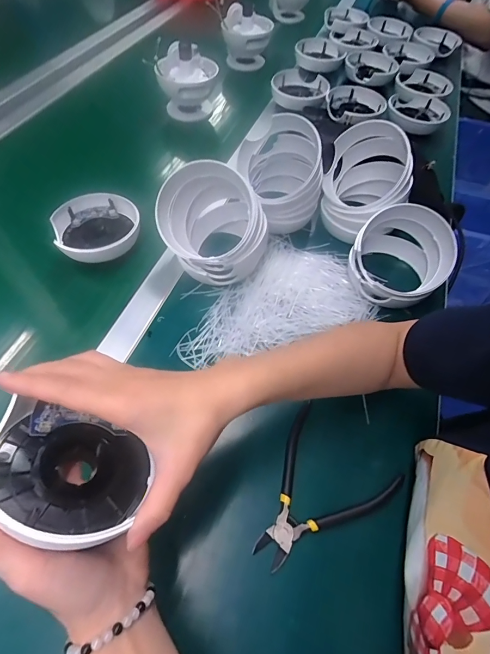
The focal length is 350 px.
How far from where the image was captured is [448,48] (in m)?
0.912

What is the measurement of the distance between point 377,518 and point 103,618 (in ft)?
0.808

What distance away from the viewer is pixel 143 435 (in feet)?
0.724

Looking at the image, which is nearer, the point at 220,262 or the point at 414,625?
the point at 414,625

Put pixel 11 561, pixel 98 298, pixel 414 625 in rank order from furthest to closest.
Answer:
pixel 98 298 > pixel 414 625 > pixel 11 561

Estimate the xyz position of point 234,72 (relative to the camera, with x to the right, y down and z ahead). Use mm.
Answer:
(-27, -641, 895)

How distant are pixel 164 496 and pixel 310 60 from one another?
0.957m

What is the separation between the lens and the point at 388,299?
45.5cm

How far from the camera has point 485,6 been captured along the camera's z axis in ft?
3.028

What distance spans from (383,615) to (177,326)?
35.1cm

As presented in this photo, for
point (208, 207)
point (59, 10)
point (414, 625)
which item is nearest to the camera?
point (414, 625)

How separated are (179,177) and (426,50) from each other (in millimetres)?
832

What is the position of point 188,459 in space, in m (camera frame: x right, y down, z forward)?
(-0.035, 0.082, 0.219)

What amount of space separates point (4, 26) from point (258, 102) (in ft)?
3.840

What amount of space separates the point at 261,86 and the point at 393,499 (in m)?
1.028

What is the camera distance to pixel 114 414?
8.49 inches

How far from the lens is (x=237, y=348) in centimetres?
41.9

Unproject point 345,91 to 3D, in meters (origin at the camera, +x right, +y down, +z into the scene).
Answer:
(0.203, -0.473, 0.712)

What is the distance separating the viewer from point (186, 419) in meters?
0.227

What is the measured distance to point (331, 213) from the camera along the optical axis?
515 mm

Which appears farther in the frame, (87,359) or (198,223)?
(198,223)

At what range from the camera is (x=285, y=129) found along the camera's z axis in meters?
0.505

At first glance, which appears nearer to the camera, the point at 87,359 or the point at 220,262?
the point at 87,359
